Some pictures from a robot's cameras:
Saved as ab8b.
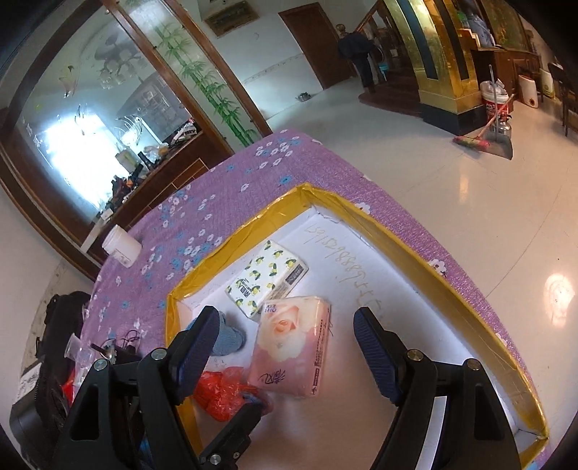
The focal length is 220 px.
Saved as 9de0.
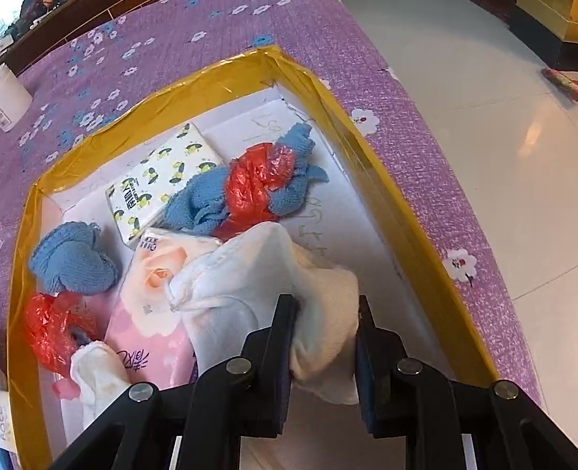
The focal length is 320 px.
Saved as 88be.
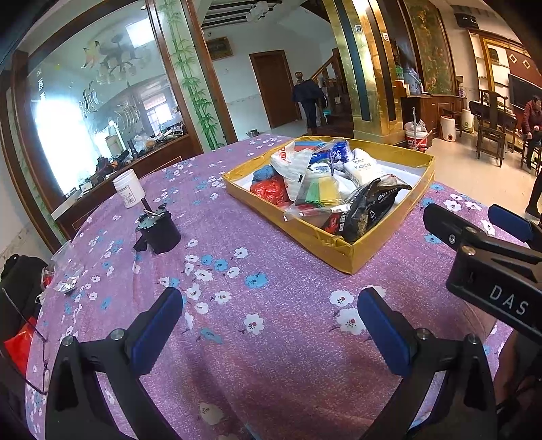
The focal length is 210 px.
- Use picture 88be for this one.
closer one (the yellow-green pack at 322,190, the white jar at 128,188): yellow-green pack
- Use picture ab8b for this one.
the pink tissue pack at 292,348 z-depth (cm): 15
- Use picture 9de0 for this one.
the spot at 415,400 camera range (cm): 6
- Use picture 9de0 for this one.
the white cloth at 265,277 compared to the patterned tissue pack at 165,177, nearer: white cloth
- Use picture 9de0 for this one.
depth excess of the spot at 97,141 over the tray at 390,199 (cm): 9
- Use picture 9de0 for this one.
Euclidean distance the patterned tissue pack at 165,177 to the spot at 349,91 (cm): 14
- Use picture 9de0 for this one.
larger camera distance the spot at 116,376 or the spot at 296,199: spot at 296,199
